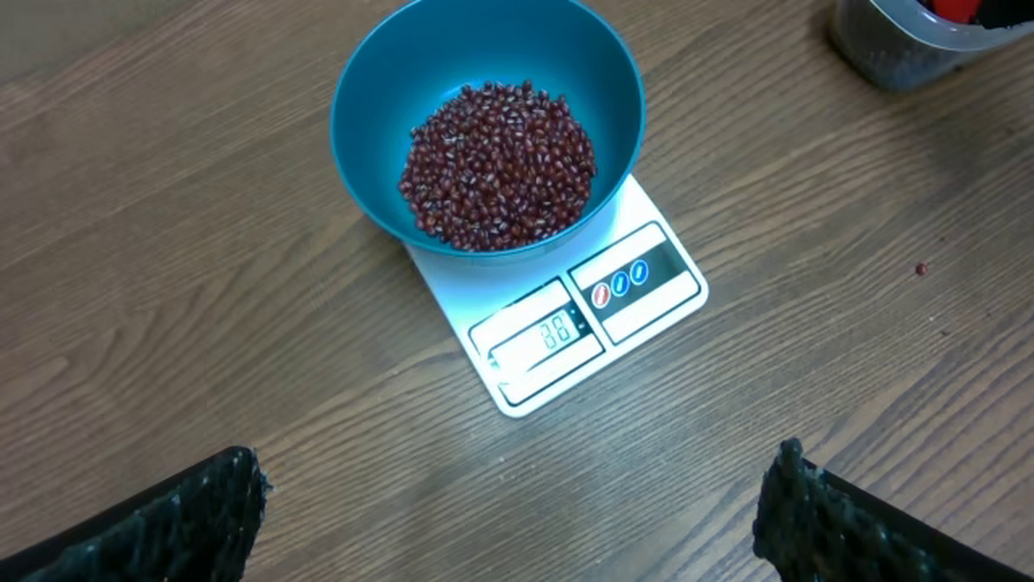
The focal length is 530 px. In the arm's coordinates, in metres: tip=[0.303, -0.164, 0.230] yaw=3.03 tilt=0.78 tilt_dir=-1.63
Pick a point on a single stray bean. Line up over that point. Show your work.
Single stray bean: pixel (921, 270)
Going straight down, the gripper lands at: (535, 470)
Error right in the image ≈ 0.253 m
Error up in the image ≈ 0.127 m
Image right, in the arm's axes = (cos(yaw), sin(yaw)) = (cos(3.03), sin(3.03)) = (-0.994, 0.111)
Image up, in the arm's axes = (-sin(yaw), cos(yaw)) = (-0.111, -0.994)
Move = error right × image right + error up × image up = 0.253 × (-0.994, 0.111) + 0.127 × (-0.111, -0.994) = (-0.266, -0.098) m
Target = tip + move = (0.303, -0.164) + (-0.266, -0.098) = (0.037, -0.262) m
Distance to move = √((-0.266)² + (-0.098)²) = 0.283 m
Already lined up (within 0.02 m)? 0.283 ≥ 0.02, so no
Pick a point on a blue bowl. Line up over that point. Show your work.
Blue bowl: pixel (364, 112)
Going straight down, the gripper lands at: (535, 470)
Error right in the image ≈ -0.098 m
Error up in the image ≈ 0.194 m
Image right, in the arm's axes = (cos(yaw), sin(yaw)) = (cos(3.03), sin(3.03)) = (-0.994, 0.111)
Image up, in the arm's axes = (-sin(yaw), cos(yaw)) = (-0.111, -0.994)
Move = error right × image right + error up × image up = -0.098 × (-0.994, 0.111) + 0.194 × (-0.111, -0.994) = (0.076, -0.204) m
Target = tip + move = (0.303, -0.164) + (0.076, -0.204) = (0.379, -0.368) m
Distance to move = √(0.076² + (-0.204)²) = 0.218 m
Already lined up (within 0.02 m)? 0.218 ≥ 0.02, so no
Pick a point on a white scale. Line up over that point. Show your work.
White scale: pixel (648, 277)
Going straight down, the gripper lands at: (535, 470)
Error right in the image ≈ 0.071 m
Error up in the image ≈ 0.117 m
Image right, in the arm's axes = (cos(yaw), sin(yaw)) = (cos(3.03), sin(3.03)) = (-0.994, 0.111)
Image up, in the arm's axes = (-sin(yaw), cos(yaw)) = (-0.111, -0.994)
Move = error right × image right + error up × image up = 0.071 × (-0.994, 0.111) + 0.117 × (-0.111, -0.994) = (-0.084, -0.108) m
Target = tip + move = (0.303, -0.164) + (-0.084, -0.108) = (0.219, -0.272) m
Distance to move = √((-0.084)² + (-0.108)²) = 0.137 m
Already lined up (within 0.02 m)? 0.137 ≥ 0.02, so no
